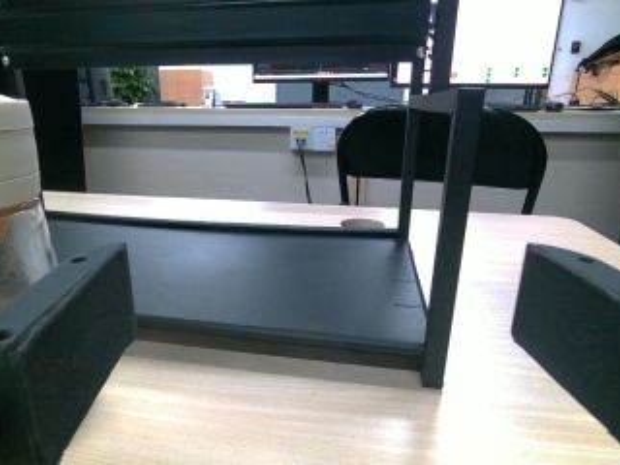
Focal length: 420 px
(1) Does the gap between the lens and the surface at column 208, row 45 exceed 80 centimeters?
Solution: no
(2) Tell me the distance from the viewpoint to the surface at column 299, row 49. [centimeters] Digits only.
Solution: 33.3
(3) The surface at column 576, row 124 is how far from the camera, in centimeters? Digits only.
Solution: 143.6
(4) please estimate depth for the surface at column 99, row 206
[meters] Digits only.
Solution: 0.558
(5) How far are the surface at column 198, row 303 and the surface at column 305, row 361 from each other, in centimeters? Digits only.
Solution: 8.3
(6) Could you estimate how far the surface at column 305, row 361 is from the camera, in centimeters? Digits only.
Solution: 23.3
